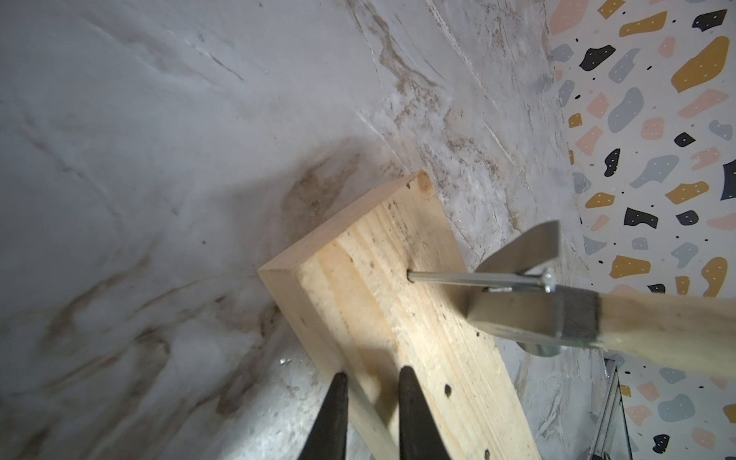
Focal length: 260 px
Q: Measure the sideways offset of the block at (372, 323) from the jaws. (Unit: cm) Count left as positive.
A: -0.3
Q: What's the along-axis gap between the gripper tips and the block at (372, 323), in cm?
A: 0.5
